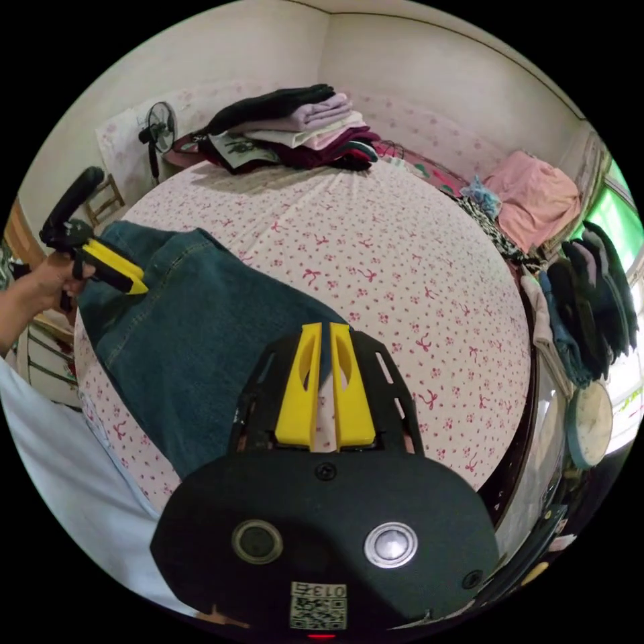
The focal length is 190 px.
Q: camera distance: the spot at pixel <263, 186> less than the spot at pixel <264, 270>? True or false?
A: false
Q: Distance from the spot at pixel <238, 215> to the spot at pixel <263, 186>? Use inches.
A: 5.9in
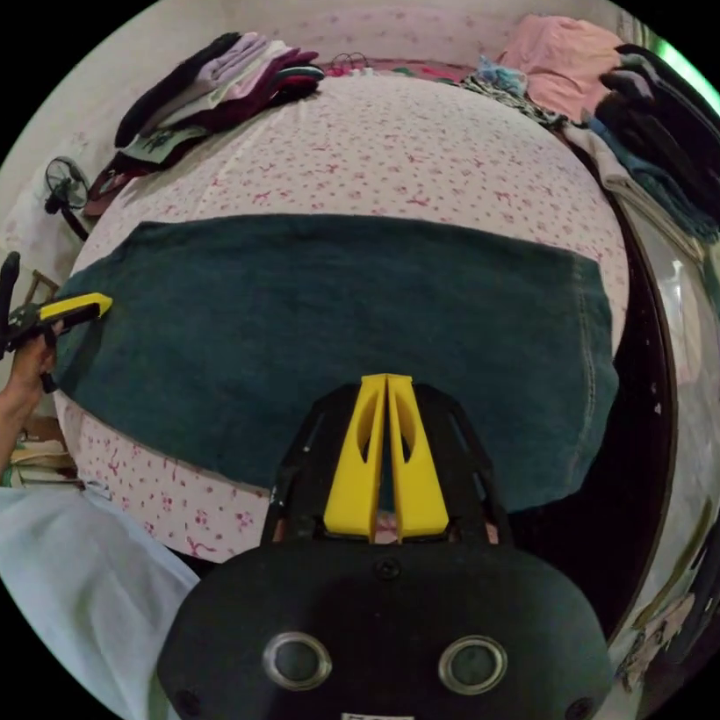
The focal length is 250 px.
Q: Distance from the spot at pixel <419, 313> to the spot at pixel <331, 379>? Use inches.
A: 3.6in
